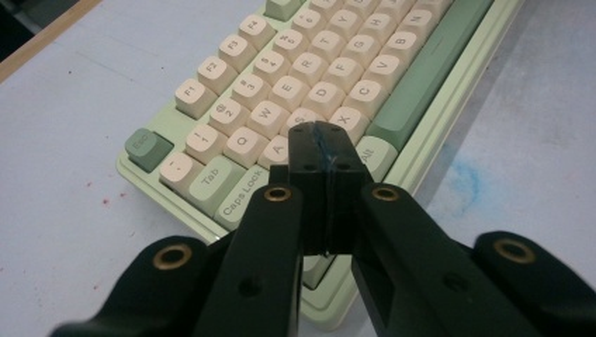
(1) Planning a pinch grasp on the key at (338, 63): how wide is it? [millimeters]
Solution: Roughly 15 millimeters.
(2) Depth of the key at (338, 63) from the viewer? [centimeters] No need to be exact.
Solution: Roughly 16 centimeters.
